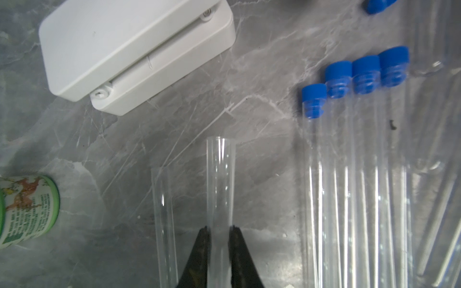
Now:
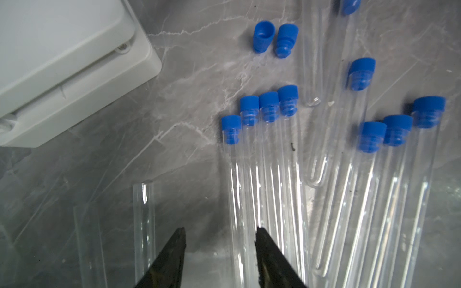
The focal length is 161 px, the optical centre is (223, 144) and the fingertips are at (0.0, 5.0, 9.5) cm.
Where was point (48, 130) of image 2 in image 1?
[133, 99]
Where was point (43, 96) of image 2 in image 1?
[134, 66]
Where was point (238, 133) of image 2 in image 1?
[323, 105]
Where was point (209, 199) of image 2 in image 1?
[280, 177]
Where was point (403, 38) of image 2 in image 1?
out of view
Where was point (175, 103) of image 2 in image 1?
[248, 74]
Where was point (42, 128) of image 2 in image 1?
[129, 96]
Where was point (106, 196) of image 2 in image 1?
[177, 163]
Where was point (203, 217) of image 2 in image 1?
[272, 195]
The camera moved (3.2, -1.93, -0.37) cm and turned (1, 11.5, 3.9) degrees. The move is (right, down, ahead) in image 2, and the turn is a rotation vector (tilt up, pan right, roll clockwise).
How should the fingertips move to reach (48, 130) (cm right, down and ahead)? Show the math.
Same point in image 1: (133, 99)
Lens distortion: small
Without the rotation = (133, 99) rotated by (-1, -11.5, -3.9) degrees = (82, 104)
Disparity in x = 82 - 48 = 34 px
Pixels from centre = 82 - 223 = -141 px
Depth = (focal length * move right - pixels from centre * move ahead) / disparity = (161 * 3.2 - (-141) * (-0.37)) / 34 = (515.2 - 52.17) / 34 = 463.03 / 34 = 13.6 cm
Right of the camera = (x - centre x) * depth / focal length = (48 - 223) * 13.6 / 161 = -14.8 cm
Down from the camera = (y - centre y) * depth / focal length = (130 - 144) * 13.6 / 161 = -1.2 cm
Offset = (right, down, depth) - fingertips = (-14.8, -1.2, 13.6) - (0.0, 5.0, 9.5) = (-14.8, -6.2, 4.1) cm
Between the fingers? no
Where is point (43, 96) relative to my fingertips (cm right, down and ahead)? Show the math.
Same point in image 1: (134, 66)
Lens distortion: small
Without the rotation = (134, 66) rotated by (-1, -11.5, -3.9) degrees = (81, 66)
Disparity in x = 81 - 43 = 38 px
Pixels from centre = 81 - 223 = -142 px
Depth = (focal length * move right - pixels from centre * move ahead) / disparity = (161 * 3.2 - (-142) * (-0.37)) / 38 = (515.2 - 52.54) / 38 = 462.66 / 38 = 12.2 cm
Right of the camera ≈ -13.7 cm
Down from the camera ≈ -3.4 cm
Offset = (right, down, depth) - fingertips = (-13.7, -3.4, 12.2) - (0.0, 5.0, 9.5) = (-13.7, -8.4, 2.7) cm
Between the fingers? no
